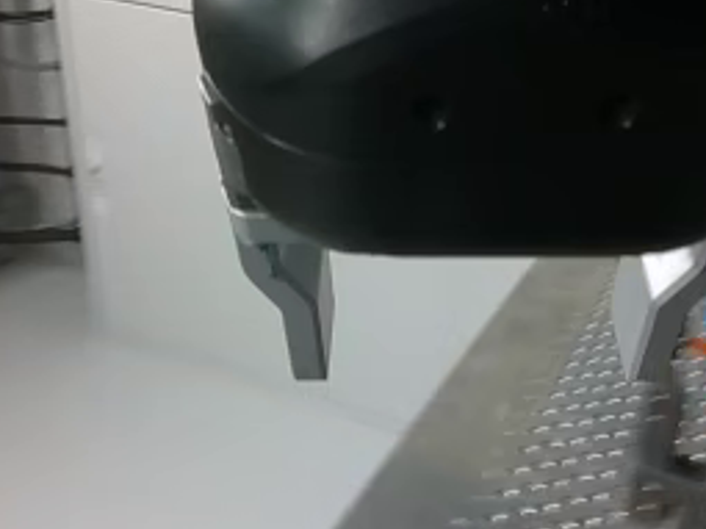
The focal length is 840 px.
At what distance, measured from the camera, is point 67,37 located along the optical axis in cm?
153.1

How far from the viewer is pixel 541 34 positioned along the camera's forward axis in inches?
3.20

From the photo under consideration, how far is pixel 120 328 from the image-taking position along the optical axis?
1.759m

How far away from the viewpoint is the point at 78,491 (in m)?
1.383

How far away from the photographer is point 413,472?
41.6 centimetres

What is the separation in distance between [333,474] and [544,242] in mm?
1403

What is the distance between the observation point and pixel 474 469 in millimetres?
420

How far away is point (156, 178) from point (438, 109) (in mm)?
1532

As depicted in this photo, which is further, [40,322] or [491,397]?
[40,322]

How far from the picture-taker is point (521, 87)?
0.280 feet

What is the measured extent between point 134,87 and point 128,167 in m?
0.154

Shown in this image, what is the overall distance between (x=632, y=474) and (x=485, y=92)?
0.180 metres

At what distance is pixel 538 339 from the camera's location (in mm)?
545

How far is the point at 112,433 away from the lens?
4.974 ft

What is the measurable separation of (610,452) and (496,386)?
0.079 m

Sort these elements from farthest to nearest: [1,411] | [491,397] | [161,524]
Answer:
[1,411] > [161,524] > [491,397]

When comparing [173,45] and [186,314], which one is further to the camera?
[186,314]

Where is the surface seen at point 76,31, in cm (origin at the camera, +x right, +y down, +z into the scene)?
(-47.6, -40.0, 151.9)

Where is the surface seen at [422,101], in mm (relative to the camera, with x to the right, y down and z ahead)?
(7, -17, 87)

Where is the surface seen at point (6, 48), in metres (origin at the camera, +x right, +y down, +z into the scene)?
(-0.736, -0.459, 1.889)

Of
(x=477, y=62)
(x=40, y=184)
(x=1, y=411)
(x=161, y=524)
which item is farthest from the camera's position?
(x=40, y=184)

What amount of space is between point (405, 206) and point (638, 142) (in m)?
0.027
